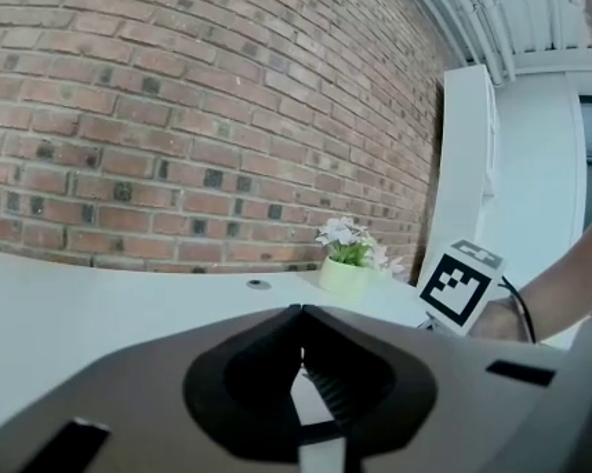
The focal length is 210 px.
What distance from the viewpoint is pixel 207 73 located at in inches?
14.48

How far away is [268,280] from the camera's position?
0.530 m

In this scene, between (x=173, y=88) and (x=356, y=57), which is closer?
(x=173, y=88)

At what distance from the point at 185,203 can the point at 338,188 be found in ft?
1.552

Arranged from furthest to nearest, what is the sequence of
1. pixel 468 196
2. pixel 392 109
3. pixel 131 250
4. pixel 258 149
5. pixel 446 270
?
pixel 468 196, pixel 392 109, pixel 258 149, pixel 131 250, pixel 446 270

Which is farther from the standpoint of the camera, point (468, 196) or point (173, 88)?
point (468, 196)

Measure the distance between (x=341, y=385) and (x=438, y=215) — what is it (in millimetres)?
1205

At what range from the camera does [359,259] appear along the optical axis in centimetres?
50.3

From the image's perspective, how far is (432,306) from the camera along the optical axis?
0.177 metres

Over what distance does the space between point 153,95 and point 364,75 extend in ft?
2.337

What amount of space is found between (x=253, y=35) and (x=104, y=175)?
50.1cm

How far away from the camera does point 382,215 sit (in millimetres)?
858

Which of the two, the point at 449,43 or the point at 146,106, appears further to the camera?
the point at 449,43

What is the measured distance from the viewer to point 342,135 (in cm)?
62.9

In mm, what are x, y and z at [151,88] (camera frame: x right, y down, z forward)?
(-313, -303, 318)

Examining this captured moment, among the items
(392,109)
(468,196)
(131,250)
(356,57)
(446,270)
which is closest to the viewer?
(446,270)

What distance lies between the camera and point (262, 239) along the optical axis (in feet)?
1.866

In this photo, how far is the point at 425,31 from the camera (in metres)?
0.793

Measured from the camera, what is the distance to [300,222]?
62.3cm

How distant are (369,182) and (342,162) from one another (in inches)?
6.59

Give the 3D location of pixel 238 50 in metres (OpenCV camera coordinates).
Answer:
(-0.148, -0.458, 0.381)

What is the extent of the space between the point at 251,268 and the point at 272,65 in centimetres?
56.2

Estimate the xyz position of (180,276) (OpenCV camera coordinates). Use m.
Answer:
(-0.261, 0.097, 0.441)
